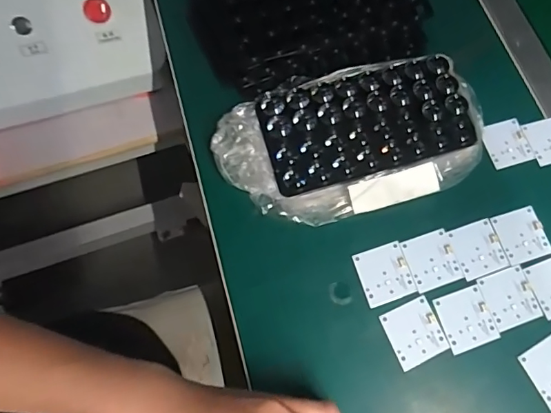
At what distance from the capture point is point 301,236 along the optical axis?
0.425 meters

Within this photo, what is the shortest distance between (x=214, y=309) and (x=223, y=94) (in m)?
0.250

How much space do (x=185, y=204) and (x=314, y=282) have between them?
0.700m

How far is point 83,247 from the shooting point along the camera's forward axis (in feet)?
3.492

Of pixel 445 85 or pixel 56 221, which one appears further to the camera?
pixel 56 221

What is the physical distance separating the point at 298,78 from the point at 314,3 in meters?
0.073

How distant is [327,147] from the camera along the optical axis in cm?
43.1

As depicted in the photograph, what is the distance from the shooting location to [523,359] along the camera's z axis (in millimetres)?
370

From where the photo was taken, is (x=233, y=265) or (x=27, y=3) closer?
(x=233, y=265)

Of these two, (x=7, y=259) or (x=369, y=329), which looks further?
(x=7, y=259)

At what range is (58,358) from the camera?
345 millimetres

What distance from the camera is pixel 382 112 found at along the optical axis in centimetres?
42.2

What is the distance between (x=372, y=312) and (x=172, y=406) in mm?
169

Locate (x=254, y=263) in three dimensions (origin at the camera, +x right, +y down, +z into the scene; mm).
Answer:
(-16, 49, 428)

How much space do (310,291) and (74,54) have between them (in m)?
0.443

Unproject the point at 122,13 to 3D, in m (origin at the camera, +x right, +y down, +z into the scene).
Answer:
(-0.183, -0.238, 0.607)

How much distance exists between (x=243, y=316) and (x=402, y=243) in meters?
0.150

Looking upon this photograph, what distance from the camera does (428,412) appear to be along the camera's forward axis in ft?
1.210

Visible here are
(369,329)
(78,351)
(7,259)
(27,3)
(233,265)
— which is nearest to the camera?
(78,351)

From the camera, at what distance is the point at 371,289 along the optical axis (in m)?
0.401

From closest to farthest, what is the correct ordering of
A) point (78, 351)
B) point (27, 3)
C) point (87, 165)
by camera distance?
point (78, 351), point (27, 3), point (87, 165)

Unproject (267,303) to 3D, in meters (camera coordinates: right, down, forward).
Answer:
(-0.004, 0.081, 0.415)

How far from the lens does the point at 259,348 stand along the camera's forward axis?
400 millimetres
